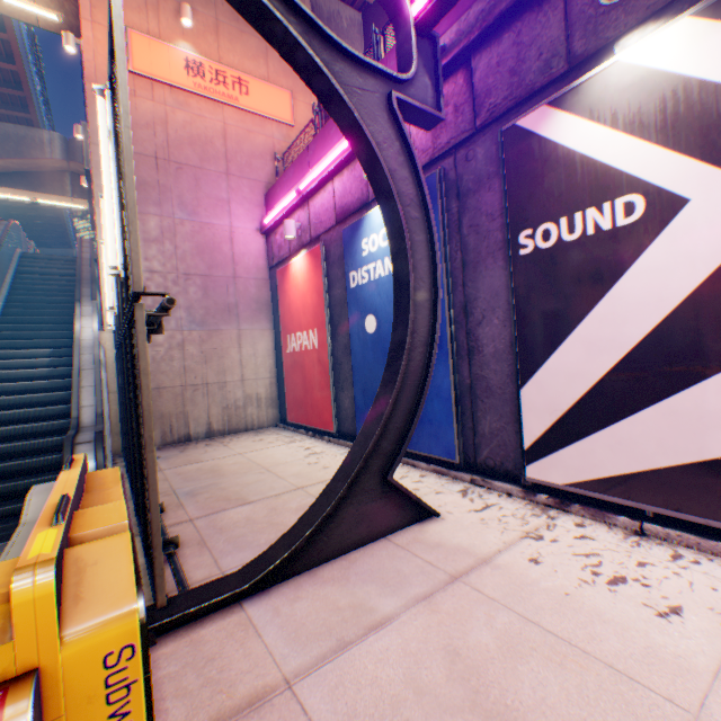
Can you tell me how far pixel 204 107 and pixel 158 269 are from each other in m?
4.93

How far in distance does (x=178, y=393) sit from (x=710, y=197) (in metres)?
10.4

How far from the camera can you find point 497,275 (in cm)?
475

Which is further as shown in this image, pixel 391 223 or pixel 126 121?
pixel 391 223

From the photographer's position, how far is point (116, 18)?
270cm

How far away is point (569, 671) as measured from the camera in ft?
6.84

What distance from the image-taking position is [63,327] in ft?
29.7

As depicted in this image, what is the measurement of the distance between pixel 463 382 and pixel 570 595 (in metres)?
2.98

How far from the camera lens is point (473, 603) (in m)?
2.71

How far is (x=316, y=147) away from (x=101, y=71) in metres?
5.73

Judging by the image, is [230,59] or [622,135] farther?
[230,59]

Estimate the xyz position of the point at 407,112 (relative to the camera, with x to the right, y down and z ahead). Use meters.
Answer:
(0.56, -2.96, 4.29)

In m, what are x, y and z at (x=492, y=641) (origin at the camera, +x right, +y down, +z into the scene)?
(0.86, 1.83, 2.34)

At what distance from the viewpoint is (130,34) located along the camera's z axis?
30.0 feet

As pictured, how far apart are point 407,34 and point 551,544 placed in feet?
19.1

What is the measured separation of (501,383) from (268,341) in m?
7.85

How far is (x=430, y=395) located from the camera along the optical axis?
5680mm

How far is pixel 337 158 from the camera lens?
7.31 metres

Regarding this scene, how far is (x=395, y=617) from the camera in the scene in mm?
2617

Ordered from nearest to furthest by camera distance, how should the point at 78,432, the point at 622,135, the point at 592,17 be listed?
the point at 622,135 → the point at 592,17 → the point at 78,432

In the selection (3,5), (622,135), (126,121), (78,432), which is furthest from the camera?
(3,5)

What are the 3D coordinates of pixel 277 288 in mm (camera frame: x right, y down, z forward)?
(-2462, -2127, 10719)

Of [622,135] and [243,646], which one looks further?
[622,135]
